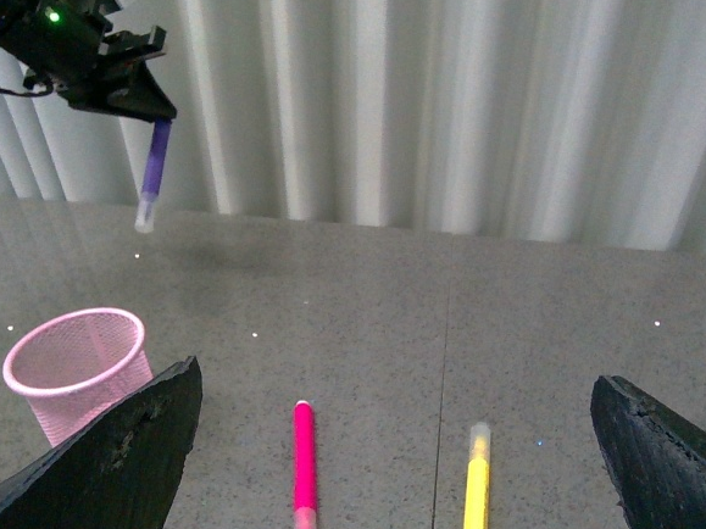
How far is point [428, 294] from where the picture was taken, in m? Maybe 0.545 m.
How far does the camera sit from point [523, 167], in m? It's roughly 0.647 m from the lens.
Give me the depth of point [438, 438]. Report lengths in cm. Roughly 37.1 cm from the viewpoint.
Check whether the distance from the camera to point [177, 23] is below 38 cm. no
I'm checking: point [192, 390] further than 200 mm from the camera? no
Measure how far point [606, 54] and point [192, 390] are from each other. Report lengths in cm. About 61.0 cm apart.
